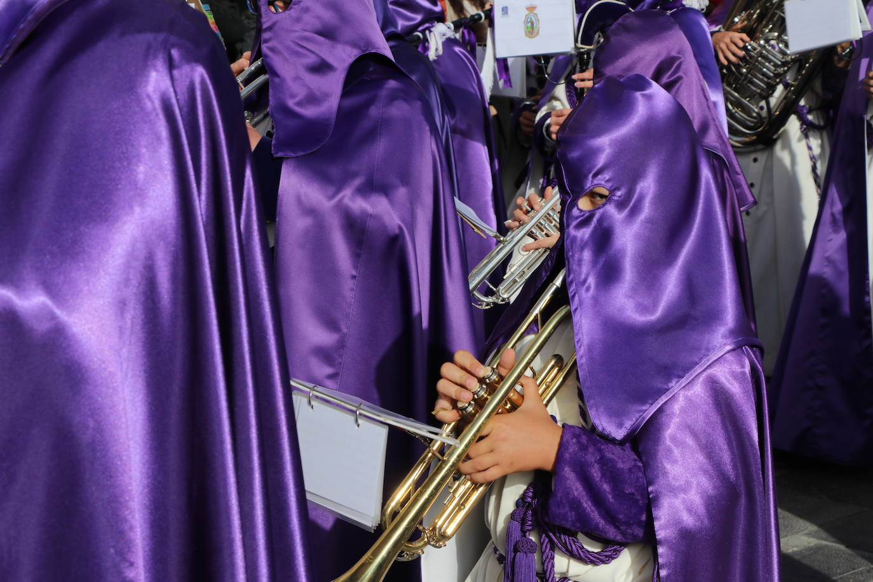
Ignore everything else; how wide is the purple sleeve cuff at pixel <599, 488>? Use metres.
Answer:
0.161m
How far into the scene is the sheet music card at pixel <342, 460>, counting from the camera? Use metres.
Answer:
1.810m
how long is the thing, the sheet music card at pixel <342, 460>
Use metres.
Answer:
0.213m
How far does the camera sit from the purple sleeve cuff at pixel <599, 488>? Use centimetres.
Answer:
193.3cm
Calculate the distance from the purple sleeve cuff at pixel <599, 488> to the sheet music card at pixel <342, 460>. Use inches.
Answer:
15.5in
